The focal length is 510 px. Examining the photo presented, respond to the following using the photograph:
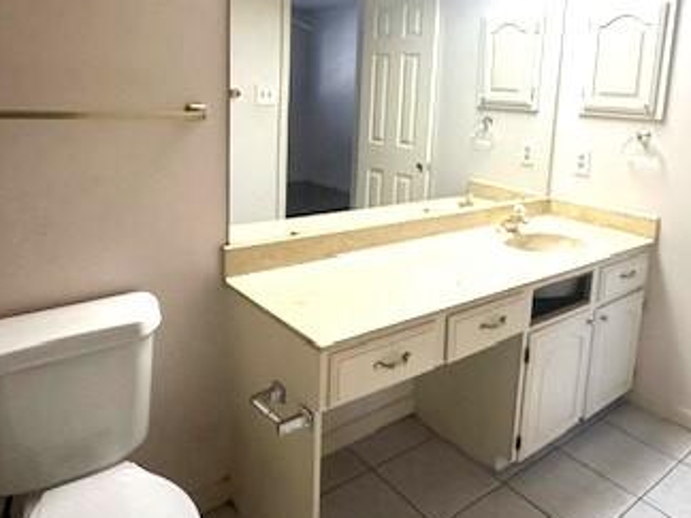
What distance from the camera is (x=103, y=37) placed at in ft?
4.31

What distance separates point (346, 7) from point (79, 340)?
140 cm

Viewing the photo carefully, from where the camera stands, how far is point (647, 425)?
2329 mm

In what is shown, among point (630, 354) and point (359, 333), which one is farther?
point (630, 354)

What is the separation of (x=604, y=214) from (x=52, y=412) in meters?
2.26

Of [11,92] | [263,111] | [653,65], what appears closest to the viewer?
[11,92]

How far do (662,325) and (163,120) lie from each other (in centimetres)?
222

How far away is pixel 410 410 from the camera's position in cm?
242

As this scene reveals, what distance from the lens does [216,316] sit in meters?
1.74

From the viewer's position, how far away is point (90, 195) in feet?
4.69

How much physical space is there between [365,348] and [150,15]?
3.53 feet

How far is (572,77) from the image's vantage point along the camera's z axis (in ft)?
7.49

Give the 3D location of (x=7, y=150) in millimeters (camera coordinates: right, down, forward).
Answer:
(-818, -283, 1298)

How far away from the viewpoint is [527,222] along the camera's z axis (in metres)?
2.42

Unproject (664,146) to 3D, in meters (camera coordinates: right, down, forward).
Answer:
(1.40, -0.50, 2.07)

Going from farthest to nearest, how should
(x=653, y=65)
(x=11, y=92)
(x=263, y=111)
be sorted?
(x=653, y=65) → (x=263, y=111) → (x=11, y=92)

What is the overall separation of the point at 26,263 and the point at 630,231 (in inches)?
90.9

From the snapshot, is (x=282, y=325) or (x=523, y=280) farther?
(x=523, y=280)

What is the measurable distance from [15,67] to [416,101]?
147cm

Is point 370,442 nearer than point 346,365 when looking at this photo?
No

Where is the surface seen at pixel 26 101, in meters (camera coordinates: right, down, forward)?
(-0.77, -0.40, 1.28)

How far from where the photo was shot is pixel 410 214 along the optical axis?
2.21m

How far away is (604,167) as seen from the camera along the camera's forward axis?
2.30 m
